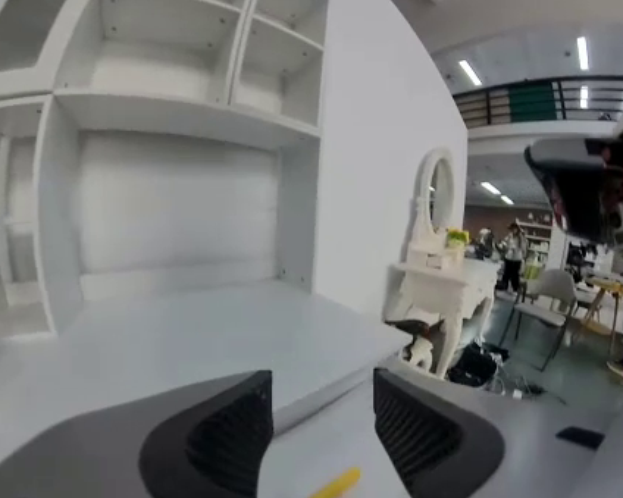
further back: point (263, 159) or point (346, 246) ... point (346, 246)
point-to-point distance point (197, 184)–point (263, 159) ... 0.26 meters
sensor-to-point (445, 204) distance ... 1.63 meters
